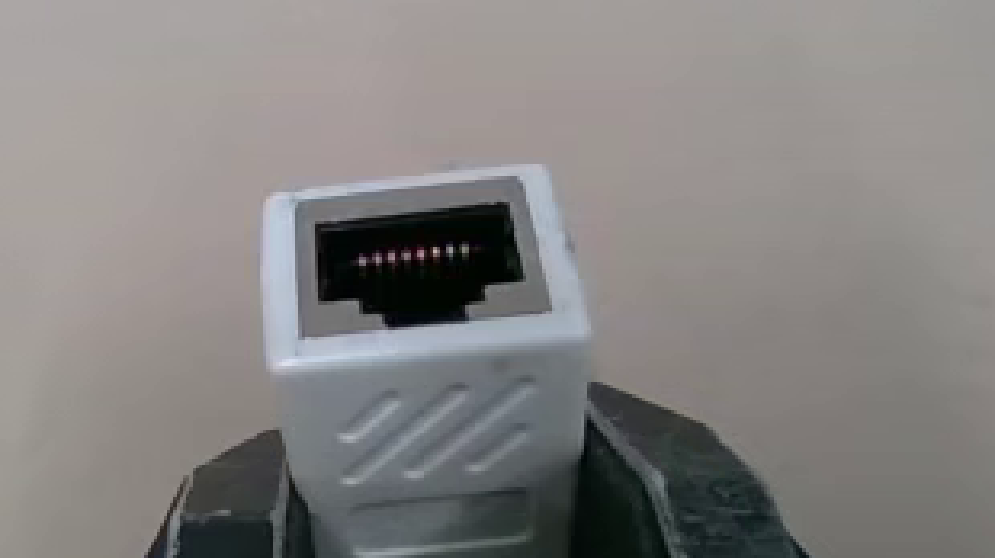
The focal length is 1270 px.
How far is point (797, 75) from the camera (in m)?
0.140
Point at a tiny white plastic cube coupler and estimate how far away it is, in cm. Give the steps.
Location: (428, 408)
Endpoints: (283, 432), (586, 395)
Apparent span = √((586 − 283)² + (432 − 395)²) = 305 px
Real span ≈ 2.0 cm
Depth = focal length × real span / apparent span = 1270 × 2.0 / 305 = 8.3 cm
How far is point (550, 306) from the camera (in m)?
0.080
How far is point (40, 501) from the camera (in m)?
0.113
